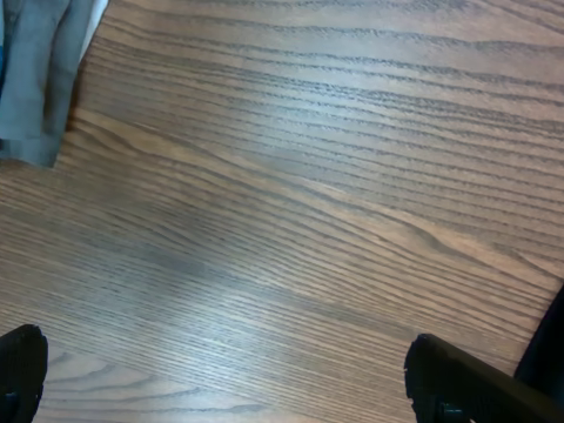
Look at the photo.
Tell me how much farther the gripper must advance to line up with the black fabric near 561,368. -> About 11.7 centimeters.
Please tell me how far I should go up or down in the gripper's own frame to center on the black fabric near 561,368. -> Down by 13.9 centimeters.
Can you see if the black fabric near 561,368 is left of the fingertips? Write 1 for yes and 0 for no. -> 0
